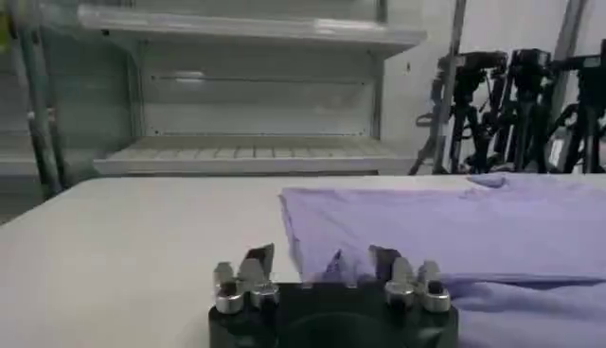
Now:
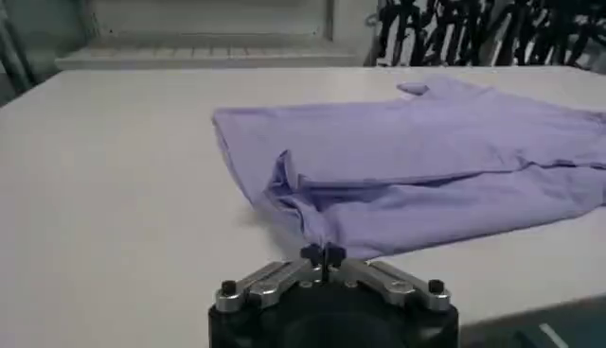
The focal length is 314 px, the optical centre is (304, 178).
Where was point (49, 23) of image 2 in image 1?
[98, 124]
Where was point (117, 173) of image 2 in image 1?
out of view
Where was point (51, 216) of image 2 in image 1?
out of view
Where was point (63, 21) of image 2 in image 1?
[113, 122]
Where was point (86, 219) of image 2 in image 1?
out of view
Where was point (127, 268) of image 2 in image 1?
out of view
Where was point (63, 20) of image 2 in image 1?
[113, 121]
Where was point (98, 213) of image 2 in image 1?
out of view
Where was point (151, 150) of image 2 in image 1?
out of view
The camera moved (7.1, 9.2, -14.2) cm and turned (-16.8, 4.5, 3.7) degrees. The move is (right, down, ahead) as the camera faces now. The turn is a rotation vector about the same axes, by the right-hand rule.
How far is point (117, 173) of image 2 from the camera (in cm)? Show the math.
In image 1: out of view, so can't triangulate
Depth ≈ 34.8 cm
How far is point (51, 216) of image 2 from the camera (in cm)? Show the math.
In image 1: out of view, so can't triangulate
Depth ≈ 28.4 cm
